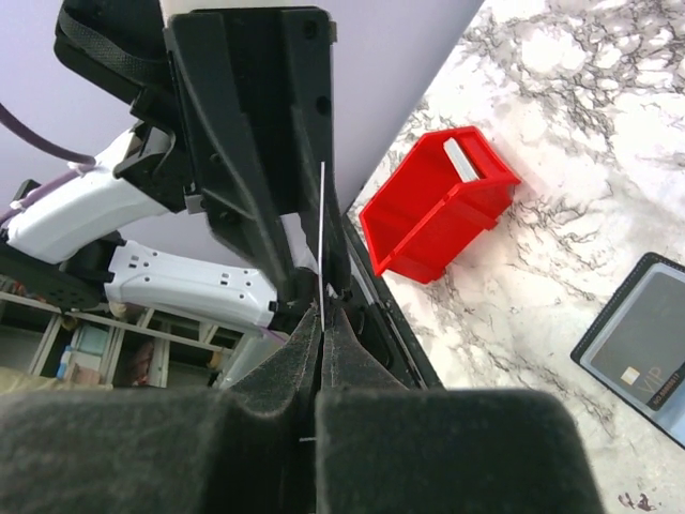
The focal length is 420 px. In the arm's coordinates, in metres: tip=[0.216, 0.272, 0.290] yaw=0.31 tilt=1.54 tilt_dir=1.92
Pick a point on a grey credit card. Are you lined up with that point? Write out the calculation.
Grey credit card: at (640, 353)
Where the gripper would land if lowered straight down: (662, 434)
Error right in the picture ≈ 0.011 m, after correcting for the viewing angle (in raw pixels, the point is left of the landing spot)
Error up in the picture ≈ 0.052 m
Picture right, in the arm's axes = (cos(yaw), sin(yaw)) = (cos(0.31), sin(0.31)) = (0.952, 0.305)
Picture up, in the arm's axes = (-sin(yaw), cos(yaw)) = (-0.305, 0.952)
Move = error right × picture right + error up × picture up = 0.011 × (0.952, 0.305) + 0.052 × (-0.305, 0.952) = (-0.005, 0.053) m
Target = tip + move = (0.216, 0.272) + (-0.005, 0.053) = (0.211, 0.325) m
Distance to move = √((-0.005)² + 0.053²) = 0.053 m
Lined up (within 0.02 m)? 0.053 ≥ 0.02, so no
